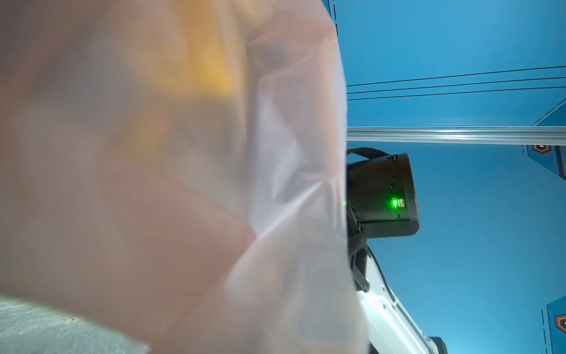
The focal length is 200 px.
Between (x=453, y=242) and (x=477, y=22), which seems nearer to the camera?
(x=477, y=22)

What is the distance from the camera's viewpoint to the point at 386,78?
24.46 inches

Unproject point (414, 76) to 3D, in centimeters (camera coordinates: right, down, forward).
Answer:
(41.1, -27.3, 59.1)

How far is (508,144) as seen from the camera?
0.69m

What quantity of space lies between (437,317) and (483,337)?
10.1 centimetres

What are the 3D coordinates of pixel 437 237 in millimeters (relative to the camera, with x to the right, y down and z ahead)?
(538, 198, 661)

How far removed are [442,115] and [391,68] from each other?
283 millimetres

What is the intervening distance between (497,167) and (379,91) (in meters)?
0.47

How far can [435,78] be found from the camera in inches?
22.77

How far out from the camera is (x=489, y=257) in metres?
0.60

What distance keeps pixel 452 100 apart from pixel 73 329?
0.95 m

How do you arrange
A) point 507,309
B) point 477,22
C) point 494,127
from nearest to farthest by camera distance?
point 477,22, point 507,309, point 494,127

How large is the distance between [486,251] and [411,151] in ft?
1.23

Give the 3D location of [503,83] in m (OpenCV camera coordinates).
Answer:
(0.621, -0.231, 0.540)

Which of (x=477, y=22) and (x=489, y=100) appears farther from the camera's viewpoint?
(x=489, y=100)

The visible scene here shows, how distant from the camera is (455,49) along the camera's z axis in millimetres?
492

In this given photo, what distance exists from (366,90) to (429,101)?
0.20m

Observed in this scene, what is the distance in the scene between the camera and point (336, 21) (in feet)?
1.65

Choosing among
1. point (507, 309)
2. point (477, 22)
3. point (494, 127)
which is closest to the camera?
point (477, 22)

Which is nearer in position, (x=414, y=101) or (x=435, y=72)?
(x=435, y=72)

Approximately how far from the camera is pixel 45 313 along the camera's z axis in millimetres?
186

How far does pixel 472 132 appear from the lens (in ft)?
2.34

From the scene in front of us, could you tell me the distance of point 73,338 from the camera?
206 mm
